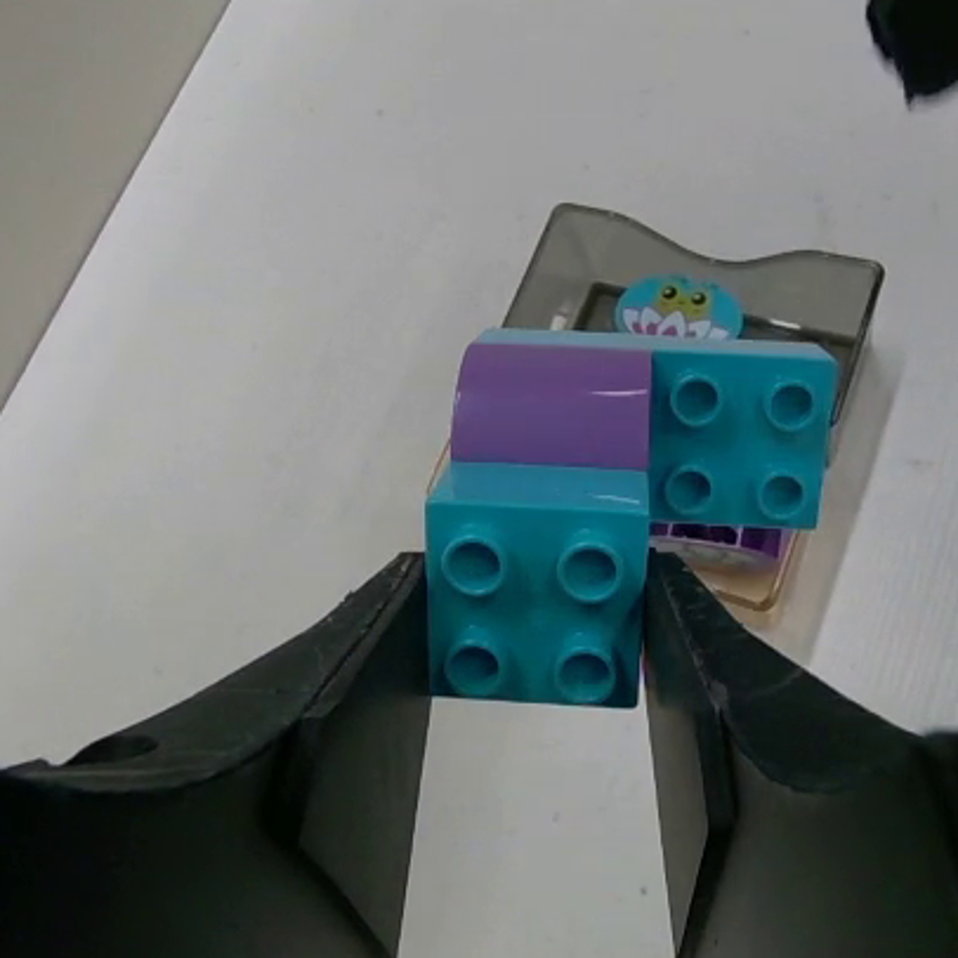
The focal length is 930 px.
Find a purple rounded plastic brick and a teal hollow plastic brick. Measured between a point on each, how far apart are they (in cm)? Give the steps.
Purple rounded plastic brick: pixel (534, 404), depth ≈ 14.8 cm
Teal hollow plastic brick: pixel (534, 546), depth ≈ 12.9 cm
Offset in the image plane ≈ 2.1 cm
Depth offset = 14.8 − 12.9 = 1.9 cm
Straight-line distance = √(offset in the image plane² + depth offset²) = √(2.1² + 1.9²) = 2.8 cm
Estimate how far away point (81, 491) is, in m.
0.545
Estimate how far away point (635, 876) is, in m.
0.396
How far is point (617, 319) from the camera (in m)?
0.454
